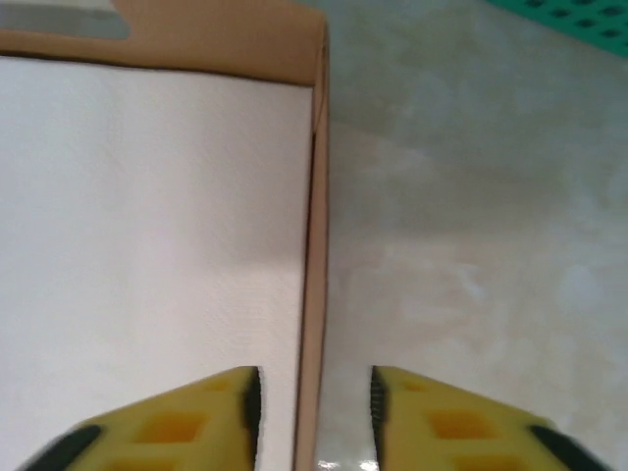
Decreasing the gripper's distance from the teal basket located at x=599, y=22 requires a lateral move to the right.
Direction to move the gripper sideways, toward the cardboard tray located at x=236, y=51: left.
